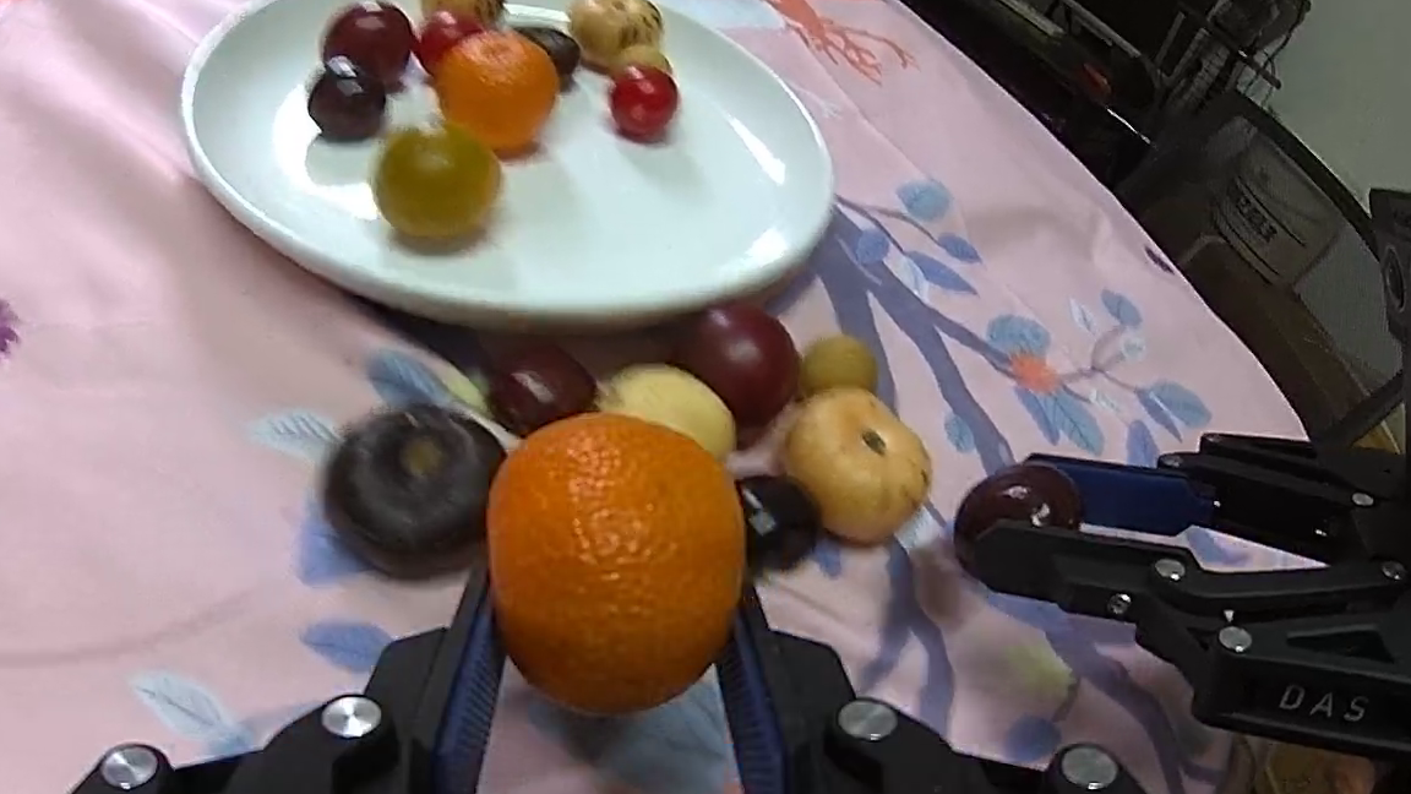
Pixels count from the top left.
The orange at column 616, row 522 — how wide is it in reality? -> The orange at column 616, row 522: about 3.5 cm.
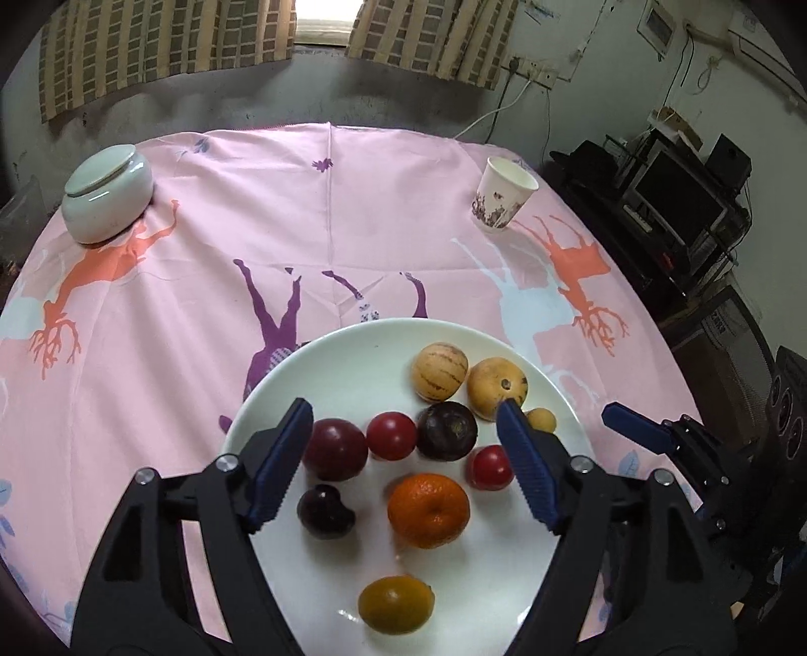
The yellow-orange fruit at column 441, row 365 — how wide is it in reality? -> The yellow-orange fruit at column 441, row 365: about 3.4 cm.
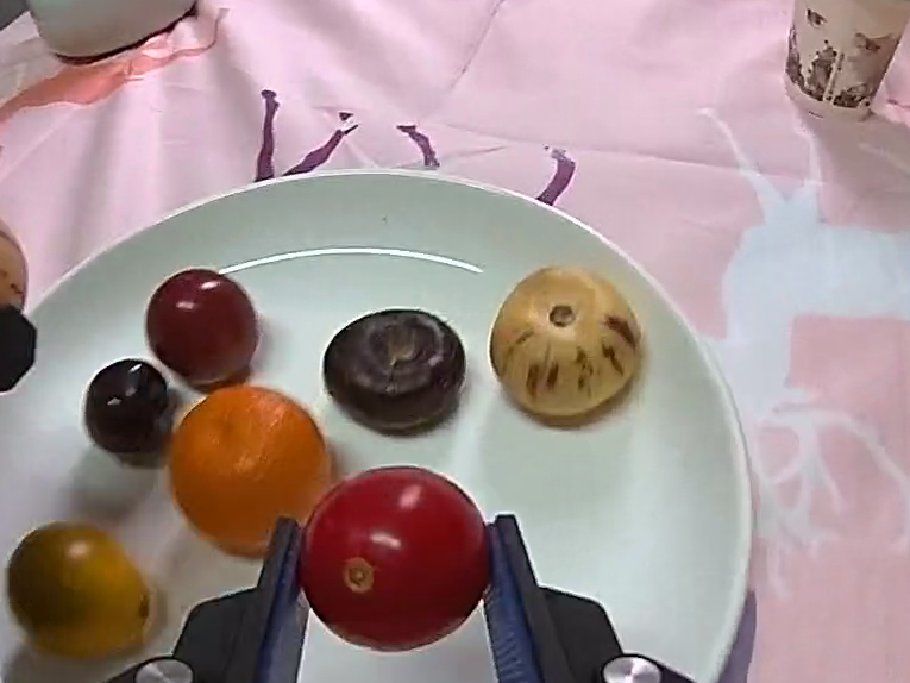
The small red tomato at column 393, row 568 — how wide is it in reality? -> The small red tomato at column 393, row 568: about 2.8 cm.
